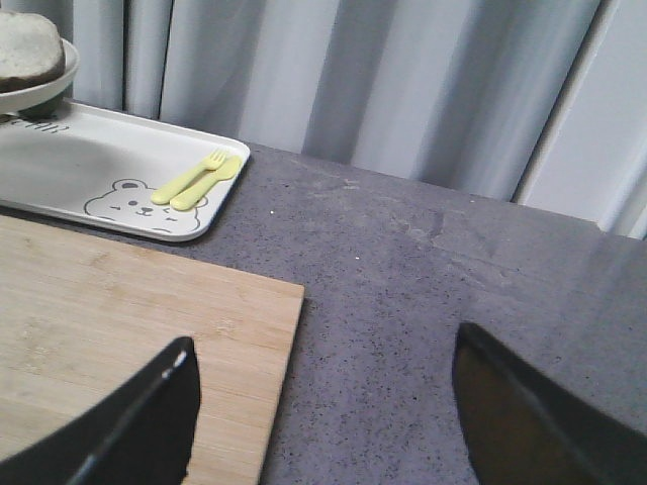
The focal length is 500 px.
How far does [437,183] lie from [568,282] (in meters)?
0.245

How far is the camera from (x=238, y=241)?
0.508 m

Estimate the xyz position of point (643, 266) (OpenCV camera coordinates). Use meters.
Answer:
(0.415, 0.045, 0.644)

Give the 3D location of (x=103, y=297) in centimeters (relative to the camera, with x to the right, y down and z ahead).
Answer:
(-16.5, 5.1, 38.1)

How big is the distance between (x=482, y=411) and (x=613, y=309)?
0.530 meters

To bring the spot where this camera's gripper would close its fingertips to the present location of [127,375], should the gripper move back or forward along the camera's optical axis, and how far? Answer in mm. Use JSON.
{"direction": "forward", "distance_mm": 209}

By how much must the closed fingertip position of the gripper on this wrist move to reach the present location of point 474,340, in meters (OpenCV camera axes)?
(0.029, -0.009, -0.014)

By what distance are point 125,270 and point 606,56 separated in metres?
0.607

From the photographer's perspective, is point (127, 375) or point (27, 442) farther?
point (127, 375)

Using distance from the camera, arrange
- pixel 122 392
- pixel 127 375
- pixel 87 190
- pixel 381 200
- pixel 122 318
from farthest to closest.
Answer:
pixel 381 200
pixel 87 190
pixel 122 318
pixel 127 375
pixel 122 392

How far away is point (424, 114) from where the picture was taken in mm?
706

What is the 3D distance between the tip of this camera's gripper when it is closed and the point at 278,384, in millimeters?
239

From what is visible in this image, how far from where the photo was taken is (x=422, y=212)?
650 mm

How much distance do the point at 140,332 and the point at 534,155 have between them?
23.04 inches

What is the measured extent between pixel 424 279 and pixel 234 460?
0.947 feet

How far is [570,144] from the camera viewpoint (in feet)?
2.231

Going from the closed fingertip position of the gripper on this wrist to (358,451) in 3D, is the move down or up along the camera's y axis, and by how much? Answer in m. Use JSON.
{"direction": "down", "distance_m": 0.113}

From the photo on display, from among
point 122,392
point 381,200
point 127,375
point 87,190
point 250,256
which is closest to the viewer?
point 122,392

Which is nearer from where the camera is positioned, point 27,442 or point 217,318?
point 27,442

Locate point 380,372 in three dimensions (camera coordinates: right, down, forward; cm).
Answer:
(4.7, 11.1, 39.3)

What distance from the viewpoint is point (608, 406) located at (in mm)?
411

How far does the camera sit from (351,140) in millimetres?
742

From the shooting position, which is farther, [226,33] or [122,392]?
[226,33]

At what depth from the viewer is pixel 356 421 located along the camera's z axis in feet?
1.143

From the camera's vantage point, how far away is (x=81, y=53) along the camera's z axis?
721 millimetres

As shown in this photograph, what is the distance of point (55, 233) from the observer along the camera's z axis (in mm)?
434

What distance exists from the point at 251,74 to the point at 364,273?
15.09 inches
